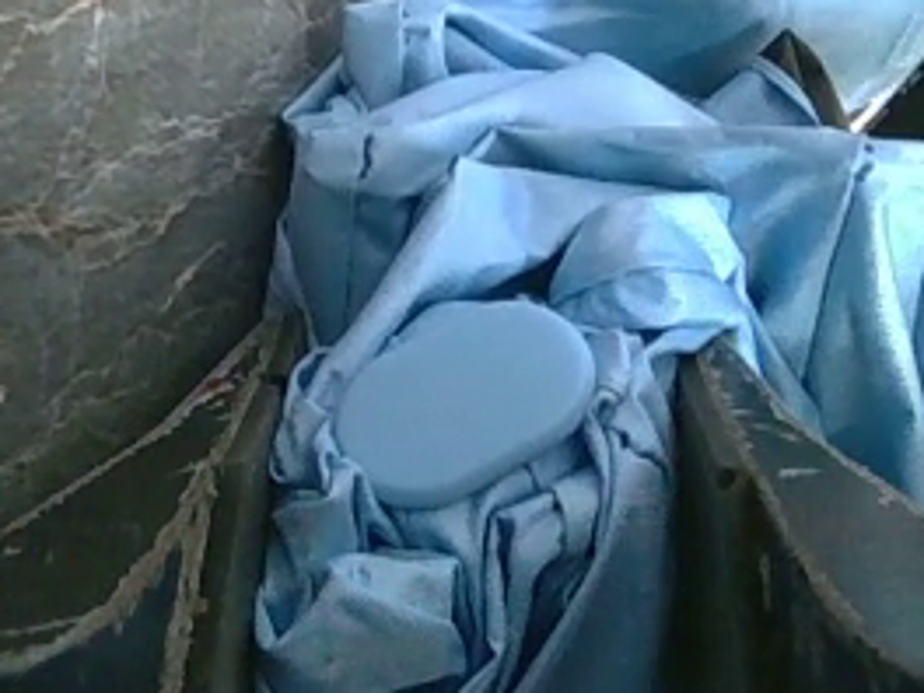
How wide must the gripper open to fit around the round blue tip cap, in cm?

2.1 centimeters

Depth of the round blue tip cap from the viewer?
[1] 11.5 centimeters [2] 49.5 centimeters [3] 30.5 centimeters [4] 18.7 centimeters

1

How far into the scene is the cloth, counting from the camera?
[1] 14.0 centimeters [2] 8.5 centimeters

1

